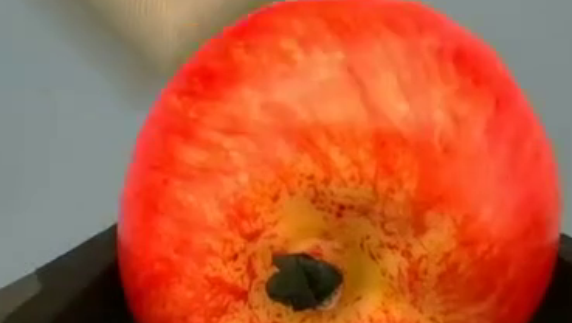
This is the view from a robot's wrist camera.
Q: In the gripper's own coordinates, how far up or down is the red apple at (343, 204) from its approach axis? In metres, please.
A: up: 0.026 m
